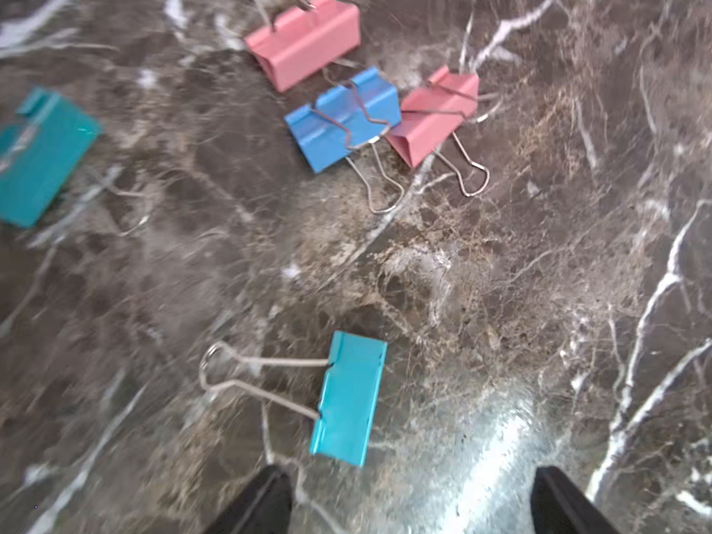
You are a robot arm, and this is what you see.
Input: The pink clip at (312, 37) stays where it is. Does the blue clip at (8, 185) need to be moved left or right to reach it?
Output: right
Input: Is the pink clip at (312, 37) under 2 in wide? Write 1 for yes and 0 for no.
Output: 1
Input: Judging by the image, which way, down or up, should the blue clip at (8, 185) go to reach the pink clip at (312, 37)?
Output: up
